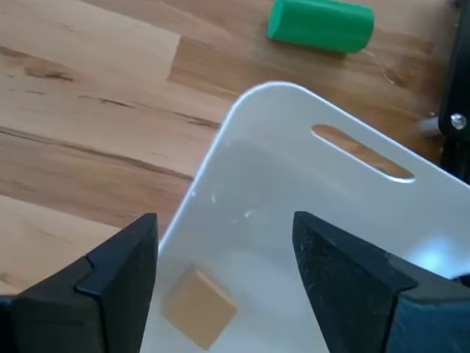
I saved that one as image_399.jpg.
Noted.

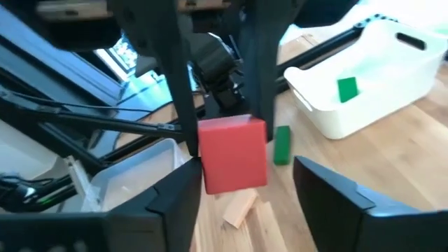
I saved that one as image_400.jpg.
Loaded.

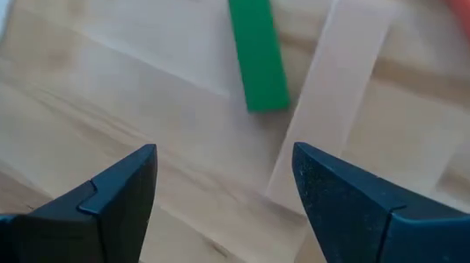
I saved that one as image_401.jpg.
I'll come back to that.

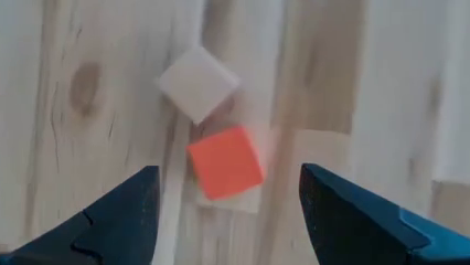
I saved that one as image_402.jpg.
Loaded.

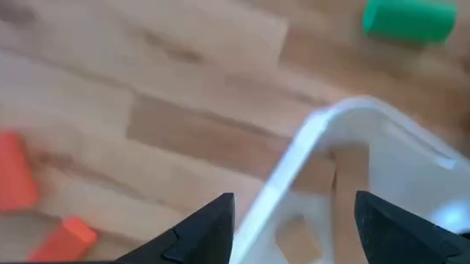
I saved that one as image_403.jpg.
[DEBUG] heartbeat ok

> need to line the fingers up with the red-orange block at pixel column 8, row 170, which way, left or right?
Left
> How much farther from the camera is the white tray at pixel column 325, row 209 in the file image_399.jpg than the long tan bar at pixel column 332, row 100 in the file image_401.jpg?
7.2 cm
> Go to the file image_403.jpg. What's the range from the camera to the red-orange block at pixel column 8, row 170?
21.3 cm
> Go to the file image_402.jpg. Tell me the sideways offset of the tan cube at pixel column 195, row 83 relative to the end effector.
1.3 cm left
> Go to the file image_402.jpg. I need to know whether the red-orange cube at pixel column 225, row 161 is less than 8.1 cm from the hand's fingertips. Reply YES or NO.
YES
